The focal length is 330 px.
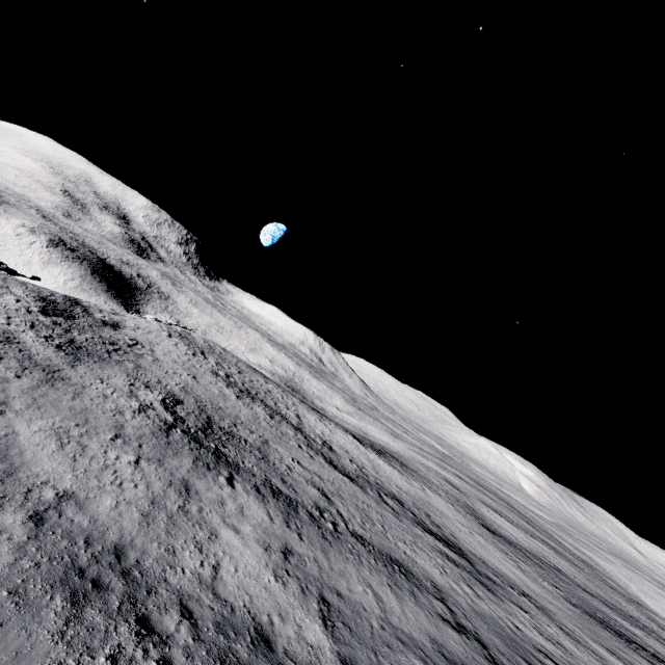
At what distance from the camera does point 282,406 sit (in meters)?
39.3

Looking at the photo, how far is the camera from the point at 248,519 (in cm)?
1277

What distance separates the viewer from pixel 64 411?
12.8 metres

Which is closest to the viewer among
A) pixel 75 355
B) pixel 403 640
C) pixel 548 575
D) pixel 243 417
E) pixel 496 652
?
pixel 403 640

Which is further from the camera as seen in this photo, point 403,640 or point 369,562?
point 369,562

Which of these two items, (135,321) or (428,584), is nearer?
(428,584)

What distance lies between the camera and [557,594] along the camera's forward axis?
2972cm

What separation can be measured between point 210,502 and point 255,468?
5.59m

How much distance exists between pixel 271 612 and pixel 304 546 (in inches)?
173

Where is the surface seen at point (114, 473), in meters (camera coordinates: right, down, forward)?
(-7.10, 4.59, 10.85)

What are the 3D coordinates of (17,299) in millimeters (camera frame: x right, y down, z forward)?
(-21192, -2199, 22344)

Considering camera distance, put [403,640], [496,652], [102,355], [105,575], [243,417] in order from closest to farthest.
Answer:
[105,575] < [403,640] < [496,652] < [102,355] < [243,417]

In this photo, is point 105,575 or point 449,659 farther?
point 449,659

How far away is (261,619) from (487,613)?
14.6 m

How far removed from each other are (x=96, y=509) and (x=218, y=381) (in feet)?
80.4

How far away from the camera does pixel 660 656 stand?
29.8m

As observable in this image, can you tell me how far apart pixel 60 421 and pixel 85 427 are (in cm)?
81

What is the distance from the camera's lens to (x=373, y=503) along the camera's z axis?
24.5 m

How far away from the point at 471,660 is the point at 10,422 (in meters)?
17.6

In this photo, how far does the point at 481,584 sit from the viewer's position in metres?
20.7

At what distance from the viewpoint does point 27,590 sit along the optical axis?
6.06m

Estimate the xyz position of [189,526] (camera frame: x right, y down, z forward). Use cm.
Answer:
(-452, 613, 1052)

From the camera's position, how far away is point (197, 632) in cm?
714
